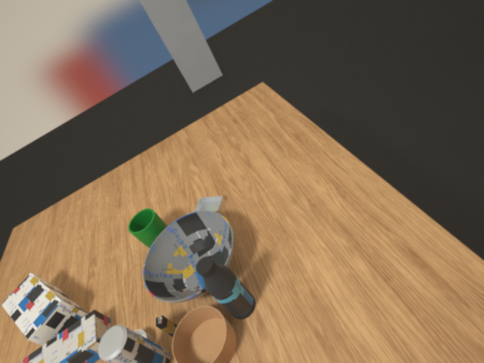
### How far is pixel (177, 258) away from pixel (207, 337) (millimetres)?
197mm

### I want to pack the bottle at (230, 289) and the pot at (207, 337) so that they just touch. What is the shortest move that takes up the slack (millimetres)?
10mm

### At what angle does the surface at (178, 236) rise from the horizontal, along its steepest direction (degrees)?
57°

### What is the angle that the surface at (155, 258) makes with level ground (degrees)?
62°

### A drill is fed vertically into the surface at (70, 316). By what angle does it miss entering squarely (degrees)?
90°

